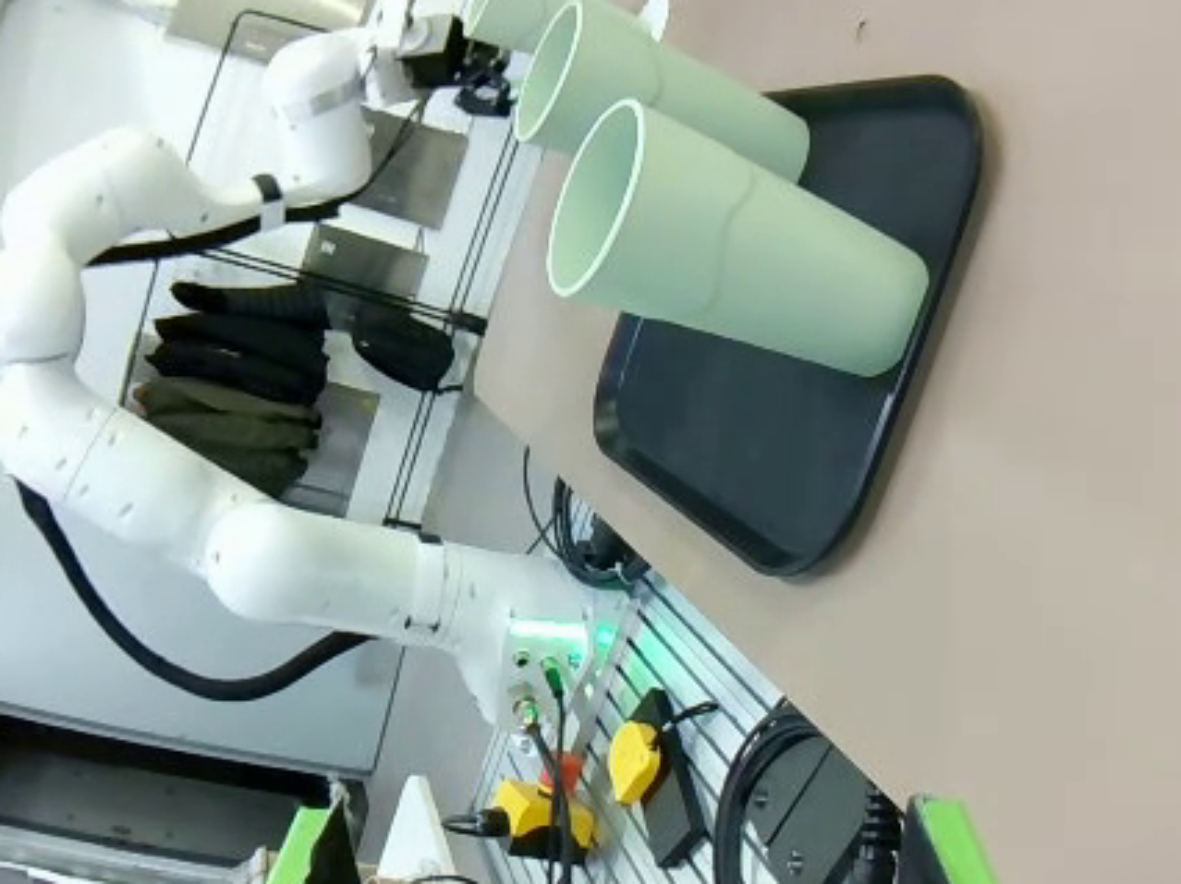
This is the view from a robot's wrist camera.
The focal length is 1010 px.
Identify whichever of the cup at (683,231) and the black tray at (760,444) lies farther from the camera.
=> the black tray
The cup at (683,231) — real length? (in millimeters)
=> 169 millimeters
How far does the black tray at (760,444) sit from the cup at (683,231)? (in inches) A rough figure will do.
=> 8 inches
